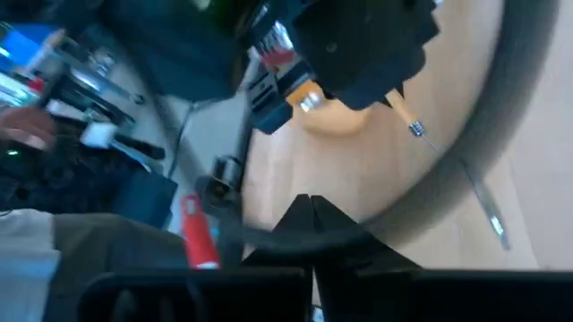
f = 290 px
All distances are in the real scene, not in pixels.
distance from the spot at (364, 193) to the spot at (464, 66): 0.182 meters
the spot at (455, 159) depth value: 0.285 meters
camera range gap the spot at (24, 52) over the spot at (464, 66): 2.288 meters
measured depth of the spot at (364, 193): 0.325 meters
estimated 3D distance, the spot at (24, 52) to the spot at (455, 159): 3.572 meters
the spot at (92, 69) range from camera: 3.117 meters
